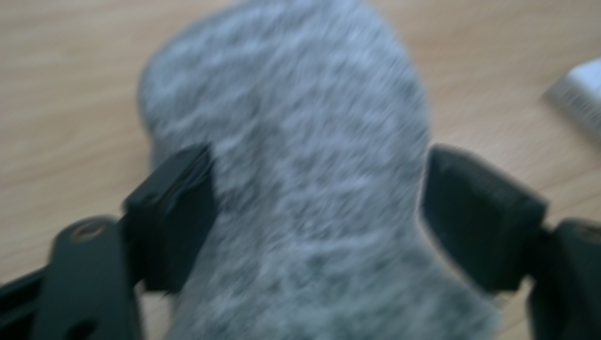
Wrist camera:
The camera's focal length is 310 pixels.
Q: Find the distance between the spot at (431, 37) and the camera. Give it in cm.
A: 18.7 cm, roughly.
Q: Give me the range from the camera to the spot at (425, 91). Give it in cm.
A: Approximately 16.7 cm.
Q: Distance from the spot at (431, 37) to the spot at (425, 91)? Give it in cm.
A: Around 4.5 cm.
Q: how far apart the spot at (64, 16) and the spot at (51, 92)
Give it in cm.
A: About 6.6 cm, straight-line.
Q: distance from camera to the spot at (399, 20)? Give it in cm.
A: The depth is 19.5 cm.
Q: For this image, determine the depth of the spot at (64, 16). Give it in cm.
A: Estimated at 19.5 cm.
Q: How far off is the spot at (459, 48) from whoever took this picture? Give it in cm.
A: About 18.3 cm from the camera.
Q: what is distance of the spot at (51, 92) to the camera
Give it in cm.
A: About 16.5 cm.
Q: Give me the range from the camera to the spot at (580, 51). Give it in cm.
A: Its depth is about 18.3 cm.
